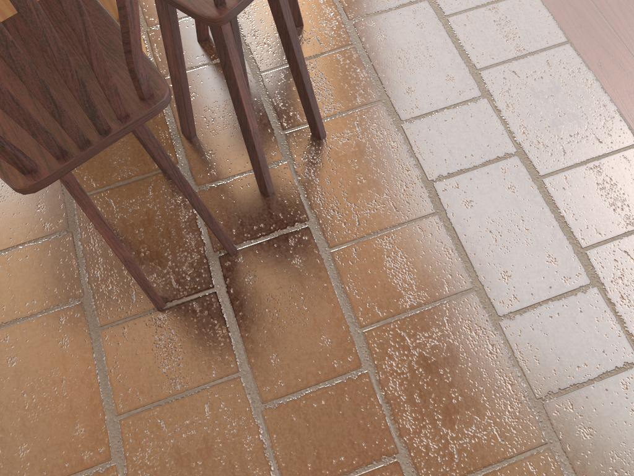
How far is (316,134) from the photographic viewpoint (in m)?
2.08

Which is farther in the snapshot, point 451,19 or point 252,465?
point 451,19

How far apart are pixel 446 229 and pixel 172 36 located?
1088 millimetres

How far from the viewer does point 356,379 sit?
68.6 inches

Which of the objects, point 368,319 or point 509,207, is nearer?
point 368,319

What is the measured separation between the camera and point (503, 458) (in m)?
1.64

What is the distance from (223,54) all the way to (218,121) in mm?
687

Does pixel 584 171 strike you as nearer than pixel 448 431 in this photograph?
No

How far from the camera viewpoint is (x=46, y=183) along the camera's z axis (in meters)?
1.09

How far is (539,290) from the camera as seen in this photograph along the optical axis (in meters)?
1.84

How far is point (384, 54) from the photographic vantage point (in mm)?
2241

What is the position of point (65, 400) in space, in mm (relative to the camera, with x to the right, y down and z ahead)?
(-801, 515, 1747)

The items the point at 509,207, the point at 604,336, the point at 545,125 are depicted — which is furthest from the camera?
the point at 545,125

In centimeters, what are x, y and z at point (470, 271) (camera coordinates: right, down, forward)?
(52, 11, 187)

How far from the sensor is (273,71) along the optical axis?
222 cm

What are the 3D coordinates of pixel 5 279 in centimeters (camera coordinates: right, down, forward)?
(-108, 15, 191)

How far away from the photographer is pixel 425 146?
2067 millimetres

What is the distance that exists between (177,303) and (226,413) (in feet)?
1.33

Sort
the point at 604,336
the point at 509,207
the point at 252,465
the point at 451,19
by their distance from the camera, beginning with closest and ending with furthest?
the point at 252,465 < the point at 604,336 < the point at 509,207 < the point at 451,19

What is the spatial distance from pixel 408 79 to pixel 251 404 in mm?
1367

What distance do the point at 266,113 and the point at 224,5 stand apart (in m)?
0.91

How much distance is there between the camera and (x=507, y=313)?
5.94 ft

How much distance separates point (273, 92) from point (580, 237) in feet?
4.13
